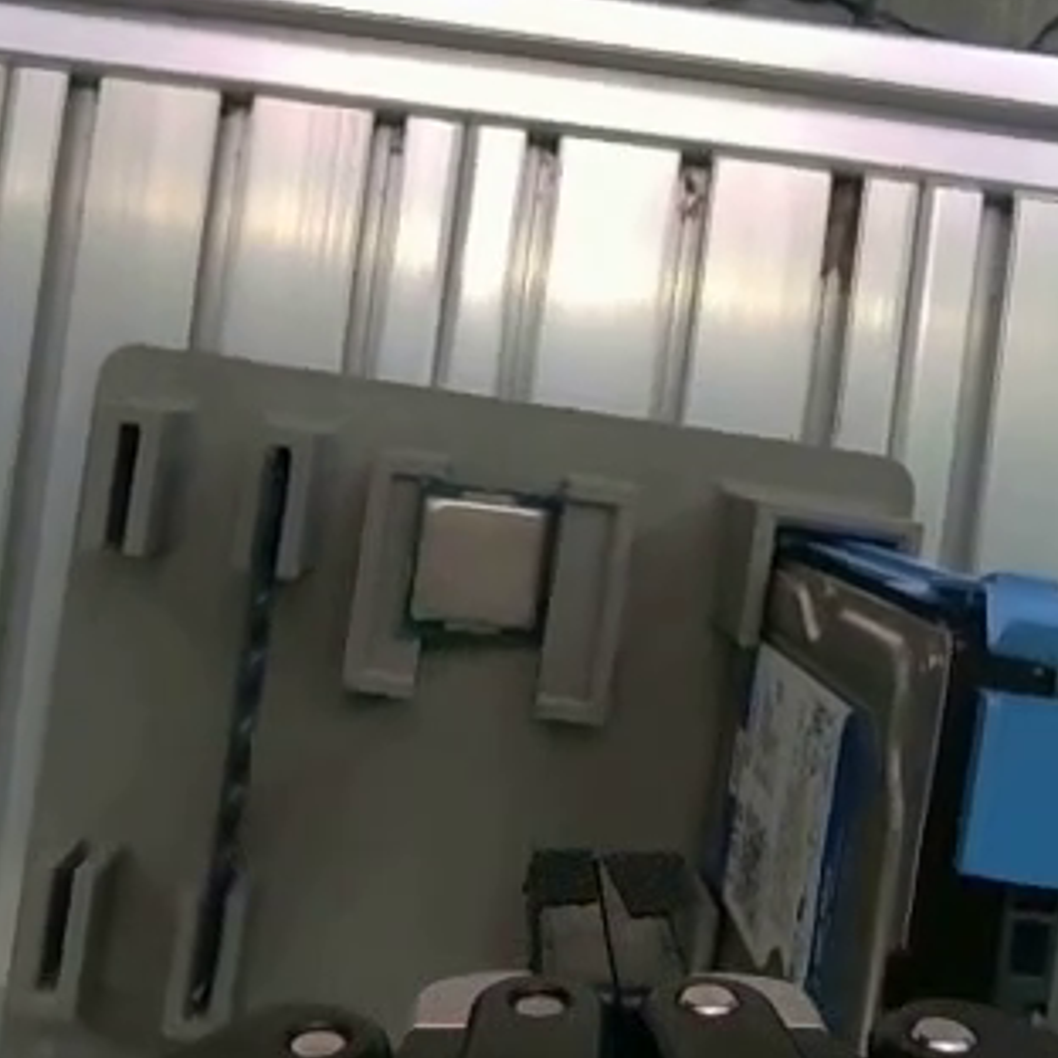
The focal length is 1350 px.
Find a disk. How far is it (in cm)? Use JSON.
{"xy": [825, 795], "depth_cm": 23.6}
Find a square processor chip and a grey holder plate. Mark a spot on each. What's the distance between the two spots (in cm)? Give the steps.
Square processor chip: at (479, 564), depth ~ 32.9 cm
Grey holder plate: at (198, 757), depth ~ 33.4 cm
Gap across the image ~ 8.6 cm
Depth gap = 33.4 - 32.9 = 0.5 cm
Distance = sqrt(gap across the image**2 + depth gap**2) = sqrt(8.6**2 + 0.5**2) = 8.6 cm
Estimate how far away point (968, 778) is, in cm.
18.9
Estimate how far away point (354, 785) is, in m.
0.335
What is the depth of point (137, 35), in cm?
34.8
